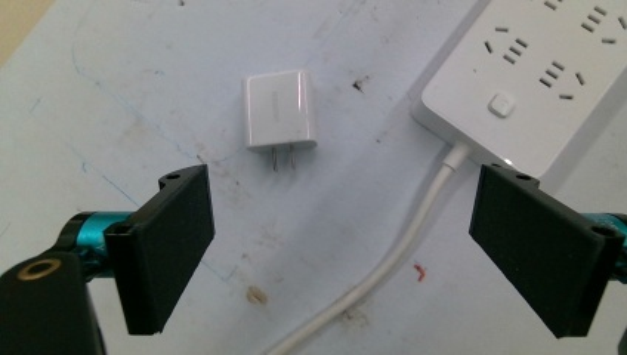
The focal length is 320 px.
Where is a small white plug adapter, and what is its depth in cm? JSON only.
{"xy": [278, 110], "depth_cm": 20.8}
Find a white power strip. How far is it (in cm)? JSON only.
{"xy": [546, 67], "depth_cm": 19.2}
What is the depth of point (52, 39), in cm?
26.2
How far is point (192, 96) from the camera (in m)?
0.24
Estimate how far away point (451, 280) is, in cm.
21.3
